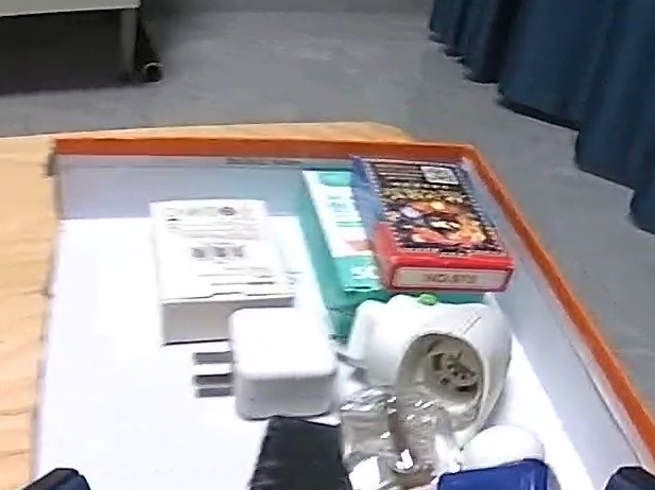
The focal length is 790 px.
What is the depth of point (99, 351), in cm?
33.2
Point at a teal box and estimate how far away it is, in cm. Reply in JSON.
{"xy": [339, 229], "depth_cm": 38.1}
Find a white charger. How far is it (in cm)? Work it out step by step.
Position in the image: (278, 362)
Edges: (232, 366), (339, 361)
Size in the image = sqrt((339 - 232)^2 + (366 - 361)^2) = 107 px
True size ≈ 4.2 cm
Distance = focal length * true size / size in the image = 790 * 4.2 / 107 = 31.0 cm
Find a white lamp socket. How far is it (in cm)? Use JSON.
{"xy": [448, 362], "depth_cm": 31.2}
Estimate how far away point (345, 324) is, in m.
0.349
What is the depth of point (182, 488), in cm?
28.3
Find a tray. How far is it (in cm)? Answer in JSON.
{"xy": [600, 359], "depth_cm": 33.3}
